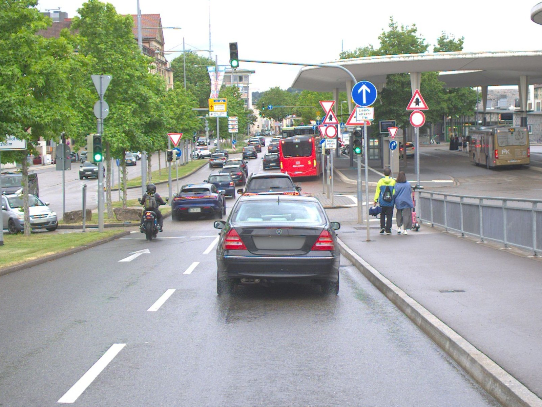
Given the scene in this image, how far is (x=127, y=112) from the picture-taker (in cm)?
4413

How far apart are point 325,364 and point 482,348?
4.55ft

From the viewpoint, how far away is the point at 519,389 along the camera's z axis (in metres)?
8.06

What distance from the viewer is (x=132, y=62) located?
145 feet

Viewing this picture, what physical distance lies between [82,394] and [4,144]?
72.9ft

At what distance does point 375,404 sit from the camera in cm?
831

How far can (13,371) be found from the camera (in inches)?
379

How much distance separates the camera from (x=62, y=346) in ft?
36.0

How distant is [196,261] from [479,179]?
51.5 m

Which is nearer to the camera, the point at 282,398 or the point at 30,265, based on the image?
the point at 282,398

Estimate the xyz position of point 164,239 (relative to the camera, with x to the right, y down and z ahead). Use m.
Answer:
(-2.96, 1.00, 32.20)

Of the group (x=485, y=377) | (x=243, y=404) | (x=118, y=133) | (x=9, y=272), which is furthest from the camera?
(x=118, y=133)

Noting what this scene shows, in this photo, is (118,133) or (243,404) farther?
(118,133)

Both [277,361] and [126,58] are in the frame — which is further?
[126,58]

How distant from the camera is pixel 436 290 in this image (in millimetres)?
15425

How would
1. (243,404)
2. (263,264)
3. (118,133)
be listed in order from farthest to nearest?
(118,133) > (263,264) > (243,404)

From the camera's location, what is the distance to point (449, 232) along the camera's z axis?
30.1 m

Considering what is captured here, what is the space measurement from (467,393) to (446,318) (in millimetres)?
3338

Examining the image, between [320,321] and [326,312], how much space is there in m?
0.75

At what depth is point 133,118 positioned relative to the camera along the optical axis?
1733 inches

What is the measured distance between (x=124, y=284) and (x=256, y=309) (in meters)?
4.41

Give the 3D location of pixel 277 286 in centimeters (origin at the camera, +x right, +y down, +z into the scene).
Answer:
(9, 108, 1530)

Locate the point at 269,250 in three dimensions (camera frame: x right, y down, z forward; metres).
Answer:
(-0.01, 0.60, 14.90)
